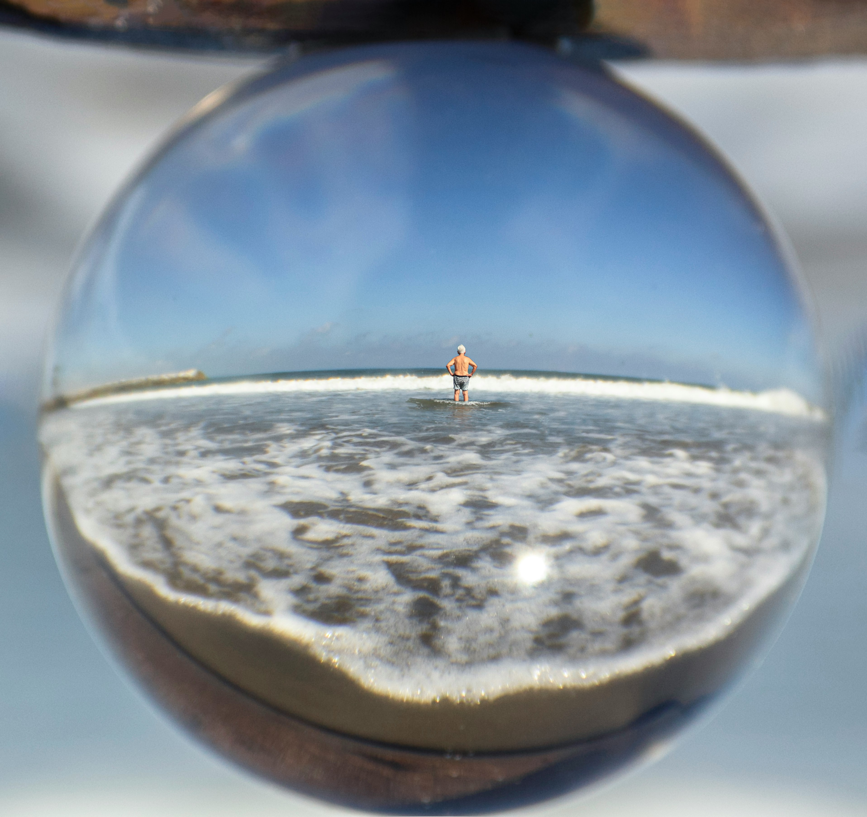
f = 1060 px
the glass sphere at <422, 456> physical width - 8.0 centimeters
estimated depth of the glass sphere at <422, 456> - 10.6 centimeters
